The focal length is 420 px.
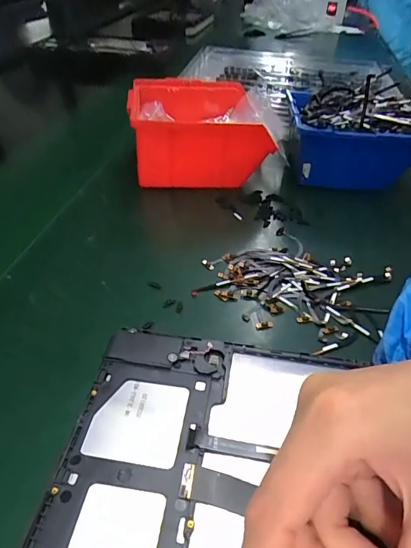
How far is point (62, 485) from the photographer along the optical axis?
0.175m

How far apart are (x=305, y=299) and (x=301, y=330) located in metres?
0.029

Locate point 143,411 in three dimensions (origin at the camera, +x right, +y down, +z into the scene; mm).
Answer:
(-30, 67, 205)

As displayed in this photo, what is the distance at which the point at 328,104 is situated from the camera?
446mm

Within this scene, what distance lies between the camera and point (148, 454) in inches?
7.36

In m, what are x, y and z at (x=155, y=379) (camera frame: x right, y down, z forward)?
(-0.026, 0.055, 0.219)

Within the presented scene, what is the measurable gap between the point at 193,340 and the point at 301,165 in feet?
0.792

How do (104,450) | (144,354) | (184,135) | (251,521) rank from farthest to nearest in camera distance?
(184,135) → (144,354) → (104,450) → (251,521)

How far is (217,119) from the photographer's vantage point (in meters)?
0.471

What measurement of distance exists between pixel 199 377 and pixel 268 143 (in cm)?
24.5

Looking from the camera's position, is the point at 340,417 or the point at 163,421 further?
the point at 163,421

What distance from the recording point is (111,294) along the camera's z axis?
0.291m

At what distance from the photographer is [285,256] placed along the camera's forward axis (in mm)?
329

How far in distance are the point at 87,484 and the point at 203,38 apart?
2.947 feet

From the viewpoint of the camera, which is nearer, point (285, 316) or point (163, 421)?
point (163, 421)

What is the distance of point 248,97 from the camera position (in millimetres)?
460

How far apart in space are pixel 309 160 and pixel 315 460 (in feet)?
1.042

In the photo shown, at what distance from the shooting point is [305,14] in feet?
3.087

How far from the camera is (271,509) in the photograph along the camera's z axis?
5.29 inches

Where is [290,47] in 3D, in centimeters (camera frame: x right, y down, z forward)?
(18.1, -48.4, 90.1)

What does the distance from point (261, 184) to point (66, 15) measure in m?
1.271

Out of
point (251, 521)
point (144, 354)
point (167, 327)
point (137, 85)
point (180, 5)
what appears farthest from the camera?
point (180, 5)
